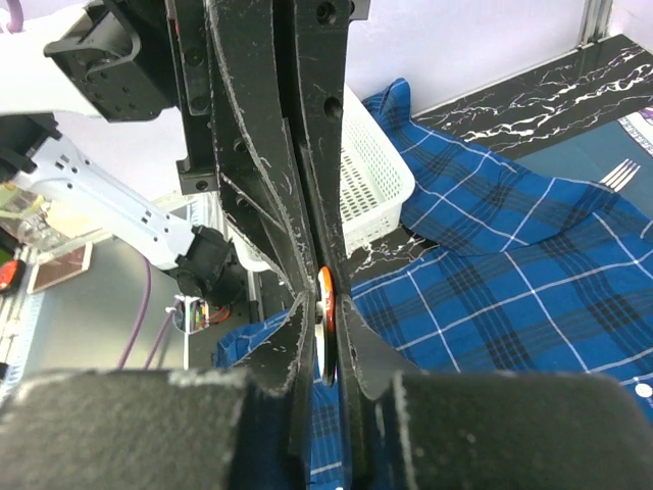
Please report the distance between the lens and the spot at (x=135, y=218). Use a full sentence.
The spot at (x=135, y=218) appears at a camera distance of 47.0 cm.
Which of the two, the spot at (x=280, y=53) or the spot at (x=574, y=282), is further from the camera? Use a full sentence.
In this photo, of the spot at (x=280, y=53) and the spot at (x=574, y=282), the more distant one is the spot at (x=574, y=282).
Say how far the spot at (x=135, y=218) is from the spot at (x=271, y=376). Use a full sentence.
The distance of the spot at (x=135, y=218) from the spot at (x=271, y=376) is about 45.7 cm.
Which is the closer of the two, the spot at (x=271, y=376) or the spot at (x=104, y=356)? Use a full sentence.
The spot at (x=271, y=376) and the spot at (x=104, y=356) differ in depth, and the closer of them is the spot at (x=271, y=376).
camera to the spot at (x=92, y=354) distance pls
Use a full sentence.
Along the camera's viewing axis, the spot at (x=92, y=354) is 68.0 cm out.
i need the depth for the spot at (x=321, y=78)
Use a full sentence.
Relative to the camera, the spot at (x=321, y=78) sits at a depth of 14.9 cm.
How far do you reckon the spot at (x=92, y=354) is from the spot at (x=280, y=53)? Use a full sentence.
As the crow flies, the spot at (x=92, y=354) to the spot at (x=280, y=53) is 70.6 cm.
